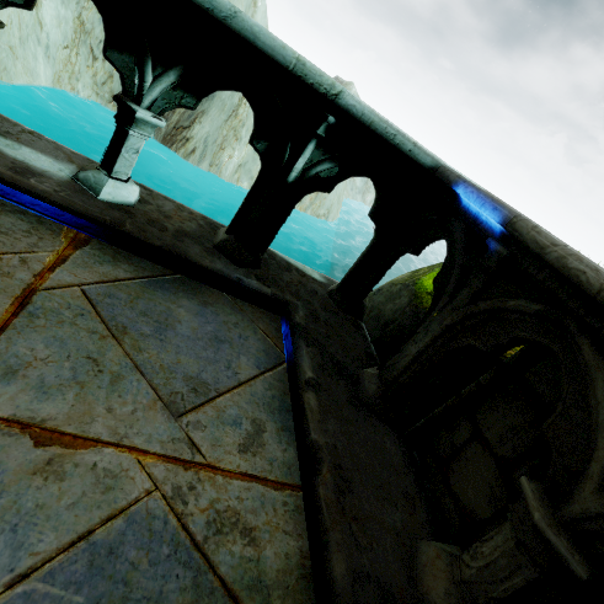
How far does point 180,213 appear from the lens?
275cm

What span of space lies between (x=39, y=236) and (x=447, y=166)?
233 centimetres

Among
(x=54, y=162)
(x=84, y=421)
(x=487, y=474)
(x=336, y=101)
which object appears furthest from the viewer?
(x=54, y=162)

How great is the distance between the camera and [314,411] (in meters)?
1.99

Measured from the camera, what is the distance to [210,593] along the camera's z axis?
130cm

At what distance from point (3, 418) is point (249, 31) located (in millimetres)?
1948

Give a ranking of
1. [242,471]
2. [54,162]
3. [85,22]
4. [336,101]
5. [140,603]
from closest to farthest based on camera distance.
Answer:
[140,603] → [242,471] → [336,101] → [54,162] → [85,22]

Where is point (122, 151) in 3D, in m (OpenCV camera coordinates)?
(-1.05, -0.88, 2.26)

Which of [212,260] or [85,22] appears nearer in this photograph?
[212,260]

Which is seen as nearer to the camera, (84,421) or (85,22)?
(84,421)

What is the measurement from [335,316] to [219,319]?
93cm

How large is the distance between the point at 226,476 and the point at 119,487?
0.40 m

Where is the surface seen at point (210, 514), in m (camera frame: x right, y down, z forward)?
(-0.32, 0.74, 1.47)

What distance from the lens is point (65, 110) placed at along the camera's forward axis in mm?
18294

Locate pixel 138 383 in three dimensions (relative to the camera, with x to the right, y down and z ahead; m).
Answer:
(-0.68, 0.33, 1.70)

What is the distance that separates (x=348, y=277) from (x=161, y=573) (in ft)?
7.09

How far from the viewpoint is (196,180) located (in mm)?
20614

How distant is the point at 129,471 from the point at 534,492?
1.40 metres

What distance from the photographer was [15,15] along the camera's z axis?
14.9 m

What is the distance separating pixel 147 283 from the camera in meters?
2.20

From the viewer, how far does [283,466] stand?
1804 millimetres

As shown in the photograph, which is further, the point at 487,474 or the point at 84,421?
the point at 487,474

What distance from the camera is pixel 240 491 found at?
1601mm
